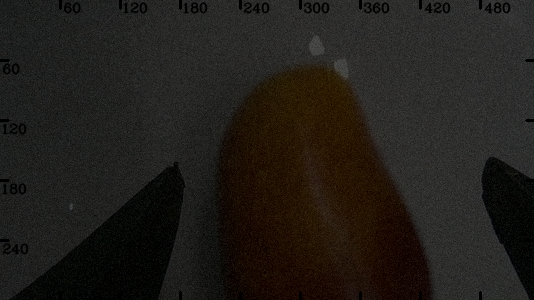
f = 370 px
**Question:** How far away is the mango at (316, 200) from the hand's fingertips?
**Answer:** Approx. 0.6 cm

